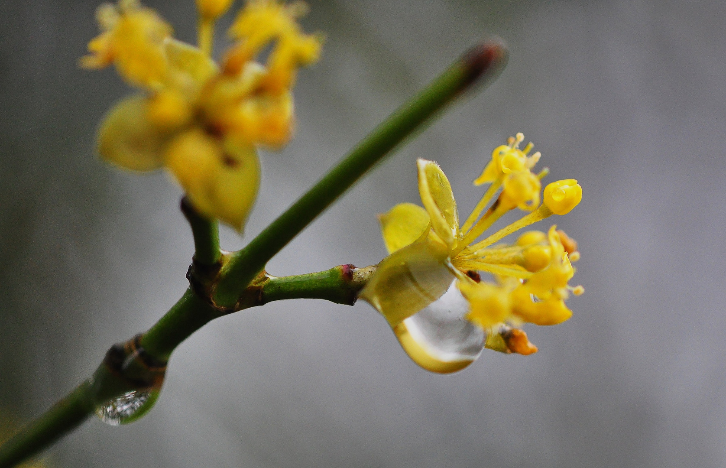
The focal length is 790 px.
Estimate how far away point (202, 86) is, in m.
0.042
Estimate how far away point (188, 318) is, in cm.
5.1
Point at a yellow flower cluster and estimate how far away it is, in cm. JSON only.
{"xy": [463, 258], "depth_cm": 5.5}
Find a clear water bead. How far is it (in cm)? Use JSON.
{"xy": [442, 334], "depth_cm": 5.4}
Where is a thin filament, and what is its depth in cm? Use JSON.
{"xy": [514, 227], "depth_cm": 5.8}
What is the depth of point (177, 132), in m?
0.041
